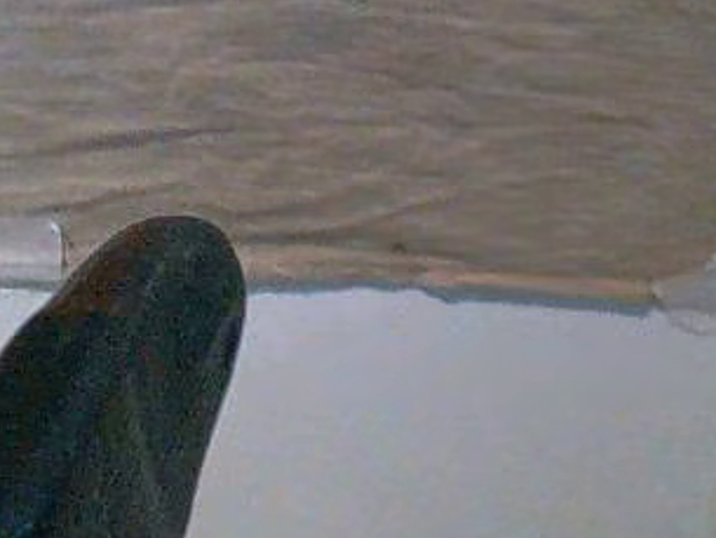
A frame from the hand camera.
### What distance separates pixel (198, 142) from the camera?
35.7cm

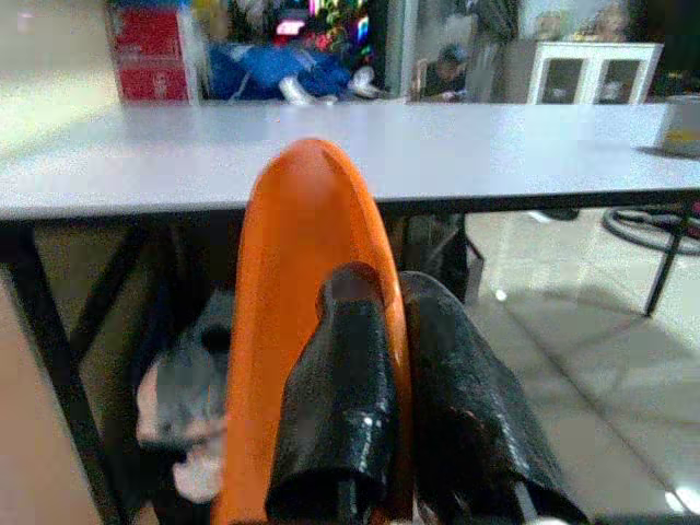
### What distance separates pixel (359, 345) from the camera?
6.4cm

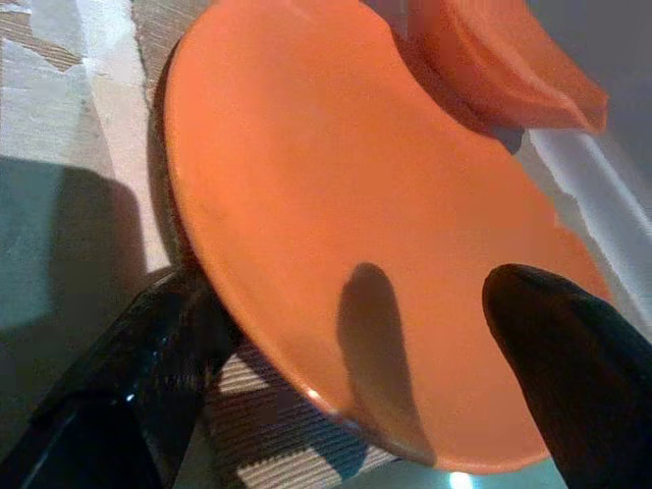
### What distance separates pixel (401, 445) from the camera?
9.7cm

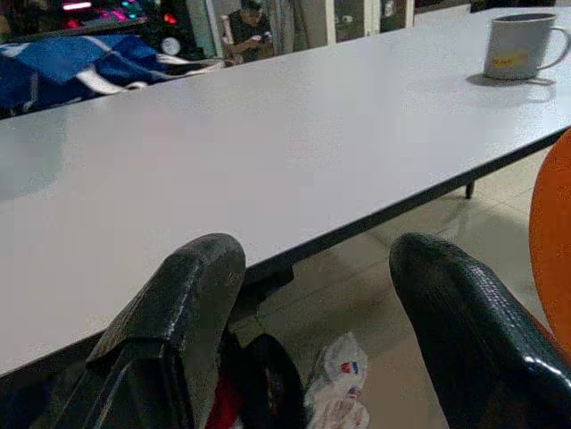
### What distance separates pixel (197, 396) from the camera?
6.9cm

